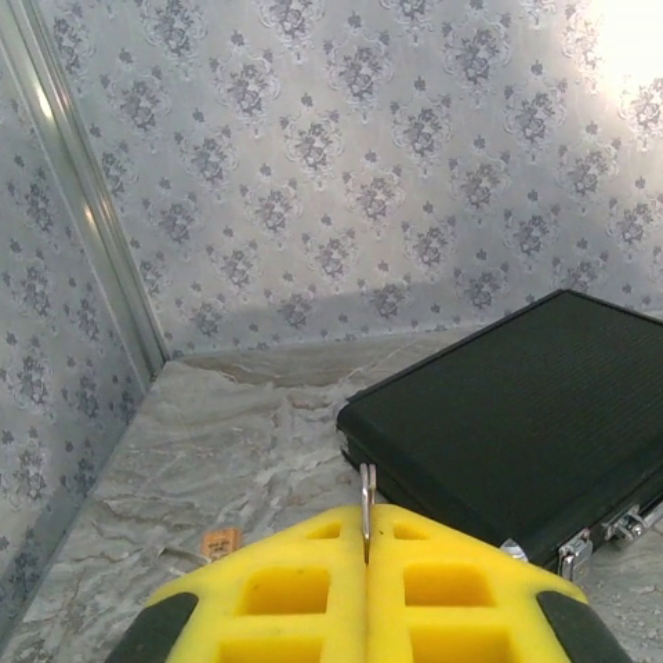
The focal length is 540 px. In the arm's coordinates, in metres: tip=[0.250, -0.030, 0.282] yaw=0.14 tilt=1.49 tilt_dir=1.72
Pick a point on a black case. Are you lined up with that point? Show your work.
Black case: pixel (557, 401)
Going straight down, the gripper lands: below the image
Error right in the image ≈ 0.129 m
Error up in the image ≈ 0.277 m
Image right, in the arm's axes = (cos(yaw), sin(yaw)) = (cos(0.14), sin(0.14)) = (0.990, 0.140)
Image up, in the arm's axes = (-sin(yaw), cos(yaw)) = (-0.140, 0.990)
Move = error right · image right + error up · image up = 0.129 · (0.990, 0.140) + 0.277 · (-0.140, 0.990) = (0.089, 0.292) m
Target = tip + move = (0.250, -0.030) + (0.089, 0.292) = (0.339, 0.262) m
Length of the move = √(0.089² + 0.292²) = 0.305 m
Lined up (within 0.02 m)? 0.305 ≥ 0.02, so no
